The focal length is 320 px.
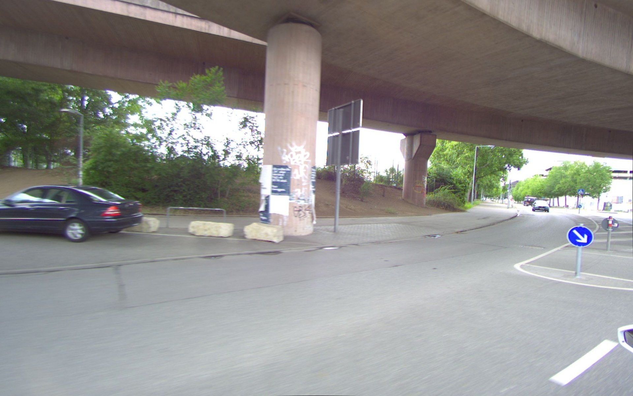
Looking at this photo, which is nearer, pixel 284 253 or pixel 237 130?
pixel 284 253

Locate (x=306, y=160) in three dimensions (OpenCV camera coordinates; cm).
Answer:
(-43, -136, 1143)

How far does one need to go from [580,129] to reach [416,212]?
19.7m

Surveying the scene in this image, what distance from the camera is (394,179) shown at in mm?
34842

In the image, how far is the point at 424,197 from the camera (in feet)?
101

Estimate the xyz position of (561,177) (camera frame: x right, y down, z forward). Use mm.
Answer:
(59708, -5527, 79830)

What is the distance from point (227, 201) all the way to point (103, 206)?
357 inches

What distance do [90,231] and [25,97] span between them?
23.6 m

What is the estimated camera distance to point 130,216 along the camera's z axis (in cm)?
935

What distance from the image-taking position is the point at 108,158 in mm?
15902

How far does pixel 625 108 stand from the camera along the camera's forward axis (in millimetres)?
17141

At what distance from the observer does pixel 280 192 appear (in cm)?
1117

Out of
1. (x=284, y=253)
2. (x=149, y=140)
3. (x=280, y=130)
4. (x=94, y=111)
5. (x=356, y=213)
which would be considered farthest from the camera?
(x=94, y=111)

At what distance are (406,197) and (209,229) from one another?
2120cm

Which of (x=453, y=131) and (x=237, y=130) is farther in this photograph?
(x=453, y=131)

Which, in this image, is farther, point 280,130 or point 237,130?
point 237,130

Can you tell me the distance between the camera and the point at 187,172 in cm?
1595

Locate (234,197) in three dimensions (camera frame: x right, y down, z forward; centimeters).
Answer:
(-471, -18, 1818)

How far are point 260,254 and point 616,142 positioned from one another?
118ft

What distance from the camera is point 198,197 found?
651 inches

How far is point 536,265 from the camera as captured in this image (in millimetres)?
7480

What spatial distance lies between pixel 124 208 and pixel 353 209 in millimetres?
13512

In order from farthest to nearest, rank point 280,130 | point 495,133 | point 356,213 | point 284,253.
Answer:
1. point 495,133
2. point 356,213
3. point 280,130
4. point 284,253
